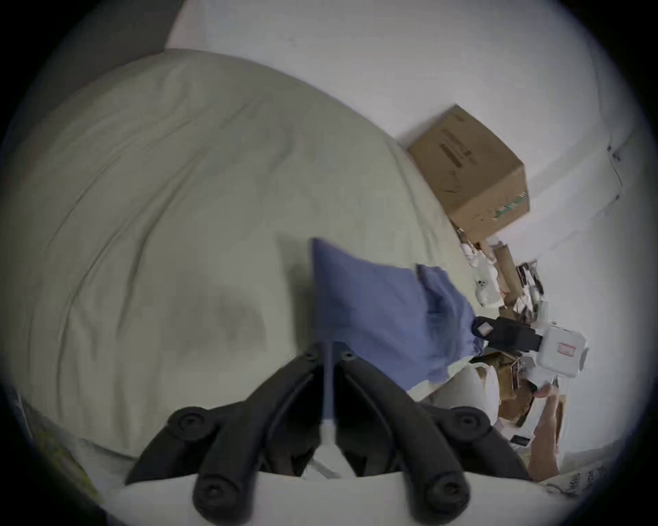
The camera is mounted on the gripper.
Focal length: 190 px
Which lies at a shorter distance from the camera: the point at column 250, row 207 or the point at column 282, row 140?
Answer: The point at column 250, row 207.
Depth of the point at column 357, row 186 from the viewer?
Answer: 36.3 centimeters.
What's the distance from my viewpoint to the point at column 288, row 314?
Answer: 17.0 centimeters.
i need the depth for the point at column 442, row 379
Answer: 25.3 centimeters.
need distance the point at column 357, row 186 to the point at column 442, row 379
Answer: 38.8 centimeters.
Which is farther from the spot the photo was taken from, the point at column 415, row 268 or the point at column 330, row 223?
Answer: The point at column 415, row 268.
